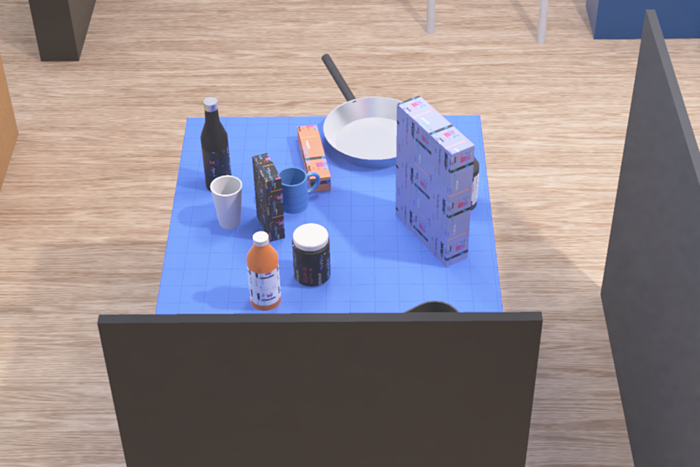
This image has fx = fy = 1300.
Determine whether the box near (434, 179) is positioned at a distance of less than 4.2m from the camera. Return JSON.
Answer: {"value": true}
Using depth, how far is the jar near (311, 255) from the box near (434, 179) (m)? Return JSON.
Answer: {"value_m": 0.29}
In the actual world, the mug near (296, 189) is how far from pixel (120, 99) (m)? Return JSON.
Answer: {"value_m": 1.59}
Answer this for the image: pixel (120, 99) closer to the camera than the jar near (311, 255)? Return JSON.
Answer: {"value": false}
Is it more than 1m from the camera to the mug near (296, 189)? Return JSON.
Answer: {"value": true}
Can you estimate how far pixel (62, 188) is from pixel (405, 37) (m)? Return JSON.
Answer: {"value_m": 1.32}
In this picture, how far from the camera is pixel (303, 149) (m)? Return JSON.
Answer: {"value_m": 2.96}
